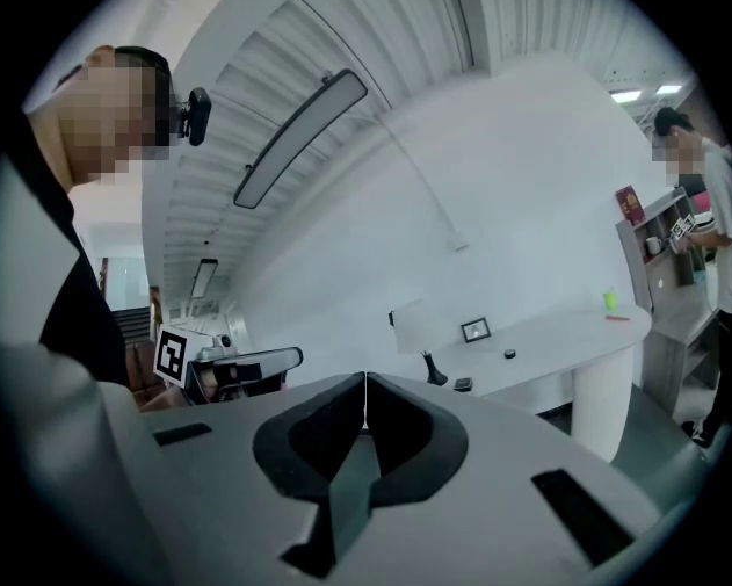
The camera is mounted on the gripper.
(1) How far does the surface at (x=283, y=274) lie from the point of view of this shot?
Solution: 1.850 meters
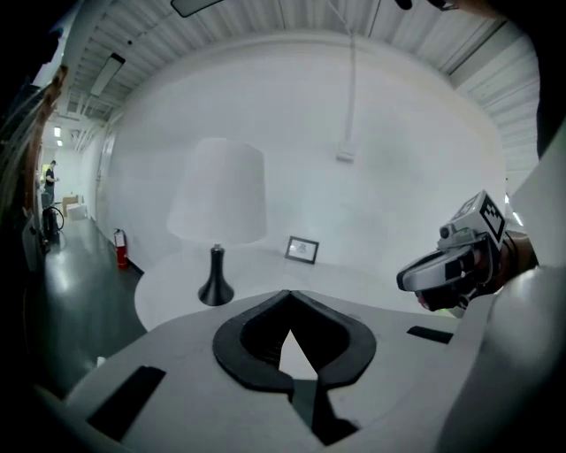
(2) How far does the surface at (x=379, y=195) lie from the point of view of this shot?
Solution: 0.597 meters
